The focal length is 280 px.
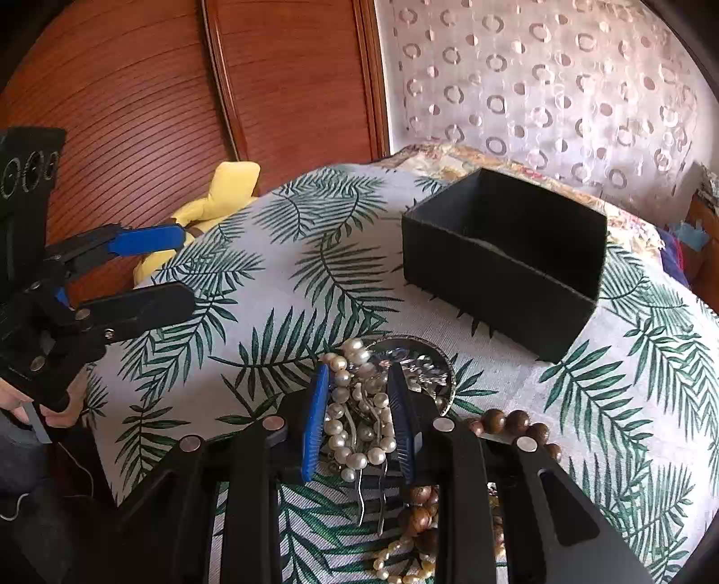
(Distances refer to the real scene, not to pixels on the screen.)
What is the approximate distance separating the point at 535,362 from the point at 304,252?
0.685ft

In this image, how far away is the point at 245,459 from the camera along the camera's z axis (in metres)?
0.061

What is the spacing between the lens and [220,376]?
165 mm

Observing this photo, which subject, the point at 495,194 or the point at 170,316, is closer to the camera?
the point at 170,316

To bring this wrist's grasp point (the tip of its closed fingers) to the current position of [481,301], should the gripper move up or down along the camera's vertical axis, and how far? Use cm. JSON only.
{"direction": "up", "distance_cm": 3.8}

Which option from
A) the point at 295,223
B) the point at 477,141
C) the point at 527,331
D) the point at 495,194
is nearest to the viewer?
the point at 527,331

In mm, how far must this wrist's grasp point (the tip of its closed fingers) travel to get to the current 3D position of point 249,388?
76

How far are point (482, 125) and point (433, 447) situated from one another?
212.5 centimetres

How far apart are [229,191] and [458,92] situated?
183.9 cm

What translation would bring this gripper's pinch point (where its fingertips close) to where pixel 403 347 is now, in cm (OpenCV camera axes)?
(2.5, -1.1, 2.6)

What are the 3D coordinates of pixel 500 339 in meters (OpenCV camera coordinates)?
(0.090, 0.023, 0.158)

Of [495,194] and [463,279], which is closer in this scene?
[463,279]

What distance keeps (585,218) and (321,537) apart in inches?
10.96

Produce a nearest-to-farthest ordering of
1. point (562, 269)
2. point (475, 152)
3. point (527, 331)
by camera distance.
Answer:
point (527, 331), point (562, 269), point (475, 152)

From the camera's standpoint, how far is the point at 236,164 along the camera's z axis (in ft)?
1.658

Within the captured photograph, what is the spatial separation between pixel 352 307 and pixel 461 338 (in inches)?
3.01

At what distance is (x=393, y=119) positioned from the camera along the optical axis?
1.899 m

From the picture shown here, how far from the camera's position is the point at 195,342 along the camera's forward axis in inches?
7.42

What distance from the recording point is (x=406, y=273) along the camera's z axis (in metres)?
0.198

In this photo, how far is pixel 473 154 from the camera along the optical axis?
1139mm

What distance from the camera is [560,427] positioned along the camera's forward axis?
111 mm

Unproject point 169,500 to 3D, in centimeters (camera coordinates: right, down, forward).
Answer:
(-4.8, 5.0, 4.4)

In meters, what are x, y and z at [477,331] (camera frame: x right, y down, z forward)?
(0.076, 0.018, 0.166)

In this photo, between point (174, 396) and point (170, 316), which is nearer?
point (170, 316)

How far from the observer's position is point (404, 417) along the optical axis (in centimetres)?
8.4

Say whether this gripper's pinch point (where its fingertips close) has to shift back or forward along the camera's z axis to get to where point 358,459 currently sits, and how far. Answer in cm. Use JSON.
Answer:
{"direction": "back", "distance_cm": 2.4}

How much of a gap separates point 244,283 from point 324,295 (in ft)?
0.259
